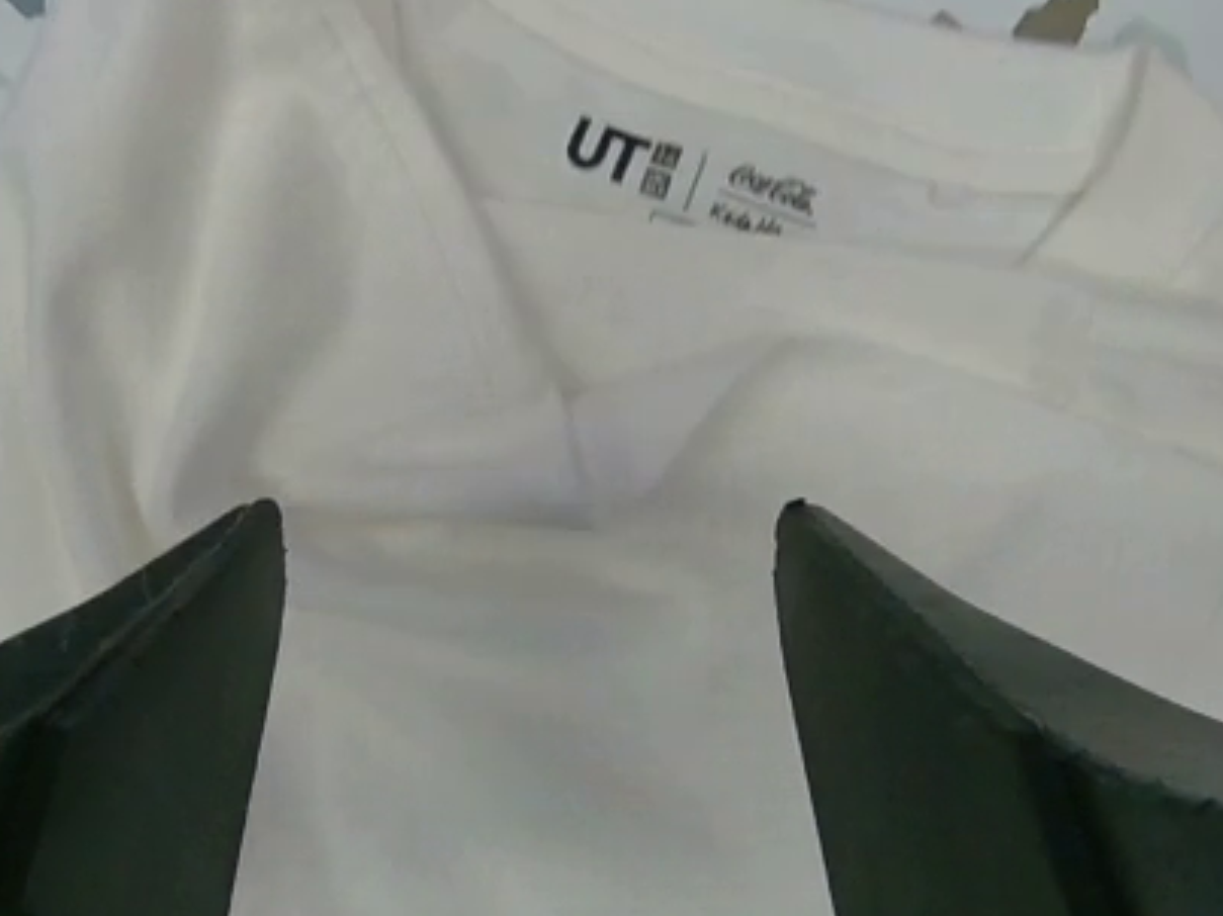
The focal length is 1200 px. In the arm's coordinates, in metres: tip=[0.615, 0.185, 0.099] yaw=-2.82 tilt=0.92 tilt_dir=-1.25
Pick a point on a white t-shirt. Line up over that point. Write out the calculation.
White t-shirt: at (429, 207)
Spot straight below the gripper: (531, 503)
Offset right in the picture ≈ -0.019 m
Offset up in the picture ≈ 0.056 m
Picture right, in the arm's axes = (cos(yaw), sin(yaw)) = (cos(-2.82), sin(-2.82)) = (-0.949, -0.316)
Picture up, in the arm's axes = (-sin(yaw), cos(yaw)) = (0.316, -0.949)
Move = offset right · picture right + offset up · picture up = -0.019 · (-0.949, -0.316) + 0.056 · (0.316, -0.949) = (0.036, -0.047) m
Target = tip + move = (0.615, 0.185) + (0.036, -0.047) = (0.651, 0.138) m
Length of the move = √(0.036² + (-0.047)²) = 0.059 m
Lined up already (within 0.02 m)? 0.059 ≥ 0.02, so no
